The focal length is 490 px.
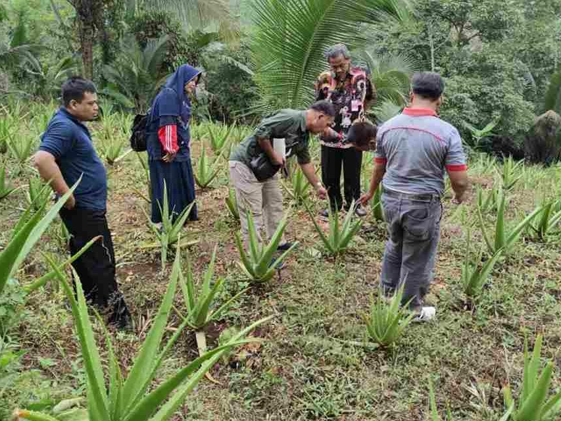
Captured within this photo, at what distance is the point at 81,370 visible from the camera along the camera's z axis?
6.33 feet

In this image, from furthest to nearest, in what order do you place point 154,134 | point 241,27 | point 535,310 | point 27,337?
point 241,27 → point 154,134 → point 535,310 → point 27,337

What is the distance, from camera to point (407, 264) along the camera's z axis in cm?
264

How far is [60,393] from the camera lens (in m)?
1.72

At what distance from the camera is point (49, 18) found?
14.9 meters

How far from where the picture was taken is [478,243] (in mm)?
3706

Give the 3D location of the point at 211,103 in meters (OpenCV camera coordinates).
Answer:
(-1.99, -3.08, 14.00)

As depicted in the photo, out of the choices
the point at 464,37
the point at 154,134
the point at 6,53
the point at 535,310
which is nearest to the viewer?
the point at 535,310

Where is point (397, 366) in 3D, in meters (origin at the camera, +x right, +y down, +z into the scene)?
(0.59, 0.78, 2.45)

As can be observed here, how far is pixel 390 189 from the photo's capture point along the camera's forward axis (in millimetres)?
2544

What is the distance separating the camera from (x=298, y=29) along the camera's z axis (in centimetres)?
399

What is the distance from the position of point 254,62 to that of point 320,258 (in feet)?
6.92

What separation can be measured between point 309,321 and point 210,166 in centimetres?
256

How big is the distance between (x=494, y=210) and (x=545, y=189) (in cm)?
81

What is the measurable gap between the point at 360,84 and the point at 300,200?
116cm

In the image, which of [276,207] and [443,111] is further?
[443,111]

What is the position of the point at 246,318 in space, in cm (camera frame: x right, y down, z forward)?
(-19, 62, 278)

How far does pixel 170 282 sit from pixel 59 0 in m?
18.2

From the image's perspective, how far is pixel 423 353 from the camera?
2.53 meters

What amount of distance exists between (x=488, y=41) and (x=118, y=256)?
12930 millimetres

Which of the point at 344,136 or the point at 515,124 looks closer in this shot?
the point at 344,136

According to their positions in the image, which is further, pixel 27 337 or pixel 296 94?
pixel 296 94

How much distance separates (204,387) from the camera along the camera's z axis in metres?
2.32
